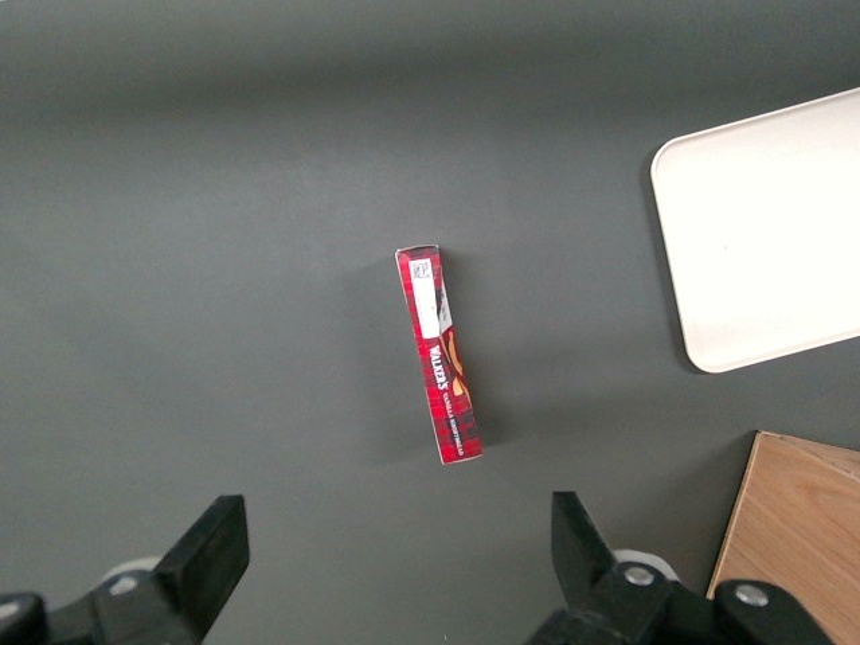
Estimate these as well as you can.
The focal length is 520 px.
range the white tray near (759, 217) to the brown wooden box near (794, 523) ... 32.5 cm
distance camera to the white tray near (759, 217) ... 57.3 cm
